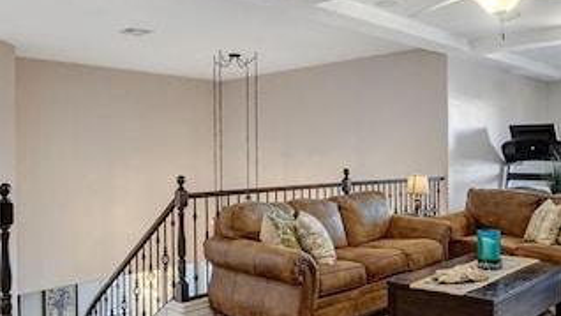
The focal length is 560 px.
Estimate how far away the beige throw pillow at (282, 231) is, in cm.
420.7
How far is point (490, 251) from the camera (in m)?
4.004
